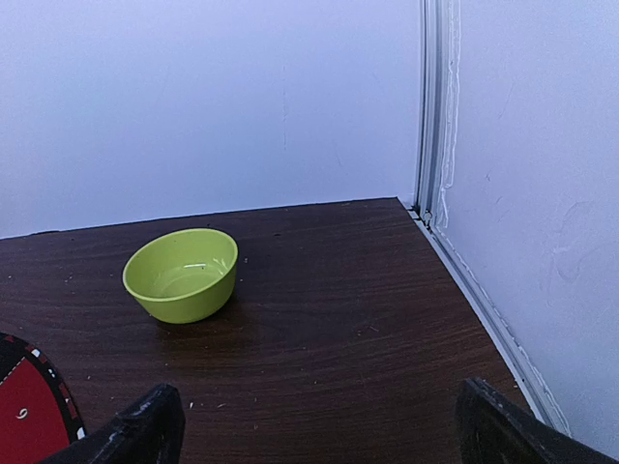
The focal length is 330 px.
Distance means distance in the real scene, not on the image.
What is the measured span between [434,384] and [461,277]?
18.0 centimetres

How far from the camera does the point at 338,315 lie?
289mm

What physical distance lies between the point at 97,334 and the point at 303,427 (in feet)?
0.728

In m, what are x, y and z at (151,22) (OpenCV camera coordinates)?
(-0.223, -0.283, 0.351)

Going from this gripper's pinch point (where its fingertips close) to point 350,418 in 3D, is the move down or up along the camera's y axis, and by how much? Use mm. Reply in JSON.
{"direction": "down", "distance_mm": 75}

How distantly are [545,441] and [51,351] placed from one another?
0.376m

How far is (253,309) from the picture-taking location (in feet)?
0.985

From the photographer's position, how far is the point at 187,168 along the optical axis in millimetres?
453

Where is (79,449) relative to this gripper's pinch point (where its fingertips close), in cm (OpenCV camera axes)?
(-5.5, -0.4, -4.2)

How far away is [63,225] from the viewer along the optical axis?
1.539ft

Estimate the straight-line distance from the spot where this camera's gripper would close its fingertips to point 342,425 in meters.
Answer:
0.130

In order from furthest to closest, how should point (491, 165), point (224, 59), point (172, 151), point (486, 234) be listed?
point (172, 151), point (224, 59), point (486, 234), point (491, 165)

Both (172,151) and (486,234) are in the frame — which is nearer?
(486,234)

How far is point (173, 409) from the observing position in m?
0.090

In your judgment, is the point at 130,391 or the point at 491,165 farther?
the point at 491,165

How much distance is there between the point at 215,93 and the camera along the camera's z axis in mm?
409

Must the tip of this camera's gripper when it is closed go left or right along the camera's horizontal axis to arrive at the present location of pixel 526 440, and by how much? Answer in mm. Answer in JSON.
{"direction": "right", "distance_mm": 49}

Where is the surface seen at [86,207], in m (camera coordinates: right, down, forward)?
(-0.382, -0.037, 0.461)

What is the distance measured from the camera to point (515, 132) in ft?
0.910

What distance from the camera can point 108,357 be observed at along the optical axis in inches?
9.58

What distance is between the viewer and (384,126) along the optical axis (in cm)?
45.0

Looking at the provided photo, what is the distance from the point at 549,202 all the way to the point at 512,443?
251mm

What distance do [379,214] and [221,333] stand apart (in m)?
0.274

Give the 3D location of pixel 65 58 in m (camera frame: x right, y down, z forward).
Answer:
(-0.375, -0.258, 0.350)

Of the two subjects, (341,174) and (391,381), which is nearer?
(391,381)

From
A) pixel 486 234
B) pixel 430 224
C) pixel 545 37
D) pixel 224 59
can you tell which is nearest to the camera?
pixel 545 37

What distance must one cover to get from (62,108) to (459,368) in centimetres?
60.9
